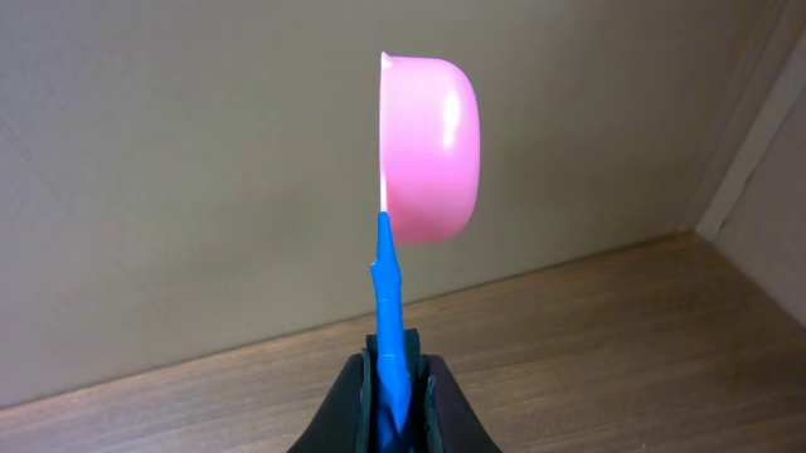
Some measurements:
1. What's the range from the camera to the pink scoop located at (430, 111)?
13.5 cm
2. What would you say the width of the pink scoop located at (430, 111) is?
3.4 cm
